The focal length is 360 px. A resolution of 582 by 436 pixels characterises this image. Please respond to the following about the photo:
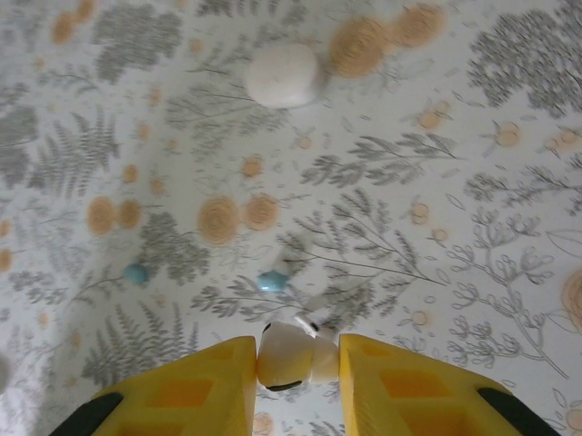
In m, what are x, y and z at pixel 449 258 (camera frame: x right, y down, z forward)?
(0.098, 0.026, 0.223)

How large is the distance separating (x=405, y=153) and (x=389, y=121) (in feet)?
0.084

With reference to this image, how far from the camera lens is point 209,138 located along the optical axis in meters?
0.310

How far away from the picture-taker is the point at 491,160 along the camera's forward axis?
21.7cm

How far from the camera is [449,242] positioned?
0.223m

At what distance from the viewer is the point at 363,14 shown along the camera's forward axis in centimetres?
25.9

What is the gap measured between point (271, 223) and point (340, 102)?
105 millimetres

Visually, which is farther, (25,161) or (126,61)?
(25,161)

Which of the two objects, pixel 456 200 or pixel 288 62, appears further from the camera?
pixel 288 62

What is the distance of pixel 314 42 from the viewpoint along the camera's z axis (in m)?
0.274

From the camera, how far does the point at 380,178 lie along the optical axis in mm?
245

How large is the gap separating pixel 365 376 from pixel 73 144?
426 millimetres

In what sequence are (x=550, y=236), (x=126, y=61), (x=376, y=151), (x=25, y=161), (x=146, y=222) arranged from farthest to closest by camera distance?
(x=25, y=161) → (x=126, y=61) → (x=146, y=222) → (x=376, y=151) → (x=550, y=236)

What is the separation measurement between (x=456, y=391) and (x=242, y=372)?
4.1 cm

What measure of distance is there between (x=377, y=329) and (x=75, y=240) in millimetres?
325

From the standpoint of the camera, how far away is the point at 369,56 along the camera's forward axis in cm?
25.4

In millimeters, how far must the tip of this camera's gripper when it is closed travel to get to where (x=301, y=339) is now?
4

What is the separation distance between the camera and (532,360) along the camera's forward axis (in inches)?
7.88

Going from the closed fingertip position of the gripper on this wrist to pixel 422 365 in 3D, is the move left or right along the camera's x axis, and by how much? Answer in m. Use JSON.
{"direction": "right", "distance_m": 0.025}

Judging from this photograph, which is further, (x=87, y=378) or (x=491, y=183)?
(x=87, y=378)

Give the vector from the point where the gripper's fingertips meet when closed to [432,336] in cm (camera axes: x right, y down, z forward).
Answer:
(8.7, 4.0, 13.0)

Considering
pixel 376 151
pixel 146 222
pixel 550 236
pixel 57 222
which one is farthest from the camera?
pixel 57 222

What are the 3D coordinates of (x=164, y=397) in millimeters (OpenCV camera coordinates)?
(-25, 35, 69)

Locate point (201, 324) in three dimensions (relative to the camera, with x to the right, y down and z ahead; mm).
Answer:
(-78, 90, 299)

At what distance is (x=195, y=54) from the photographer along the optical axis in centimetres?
32.4

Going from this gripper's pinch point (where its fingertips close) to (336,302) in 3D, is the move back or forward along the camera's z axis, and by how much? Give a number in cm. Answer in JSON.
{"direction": "forward", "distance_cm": 15.8}

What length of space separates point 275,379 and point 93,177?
0.359m
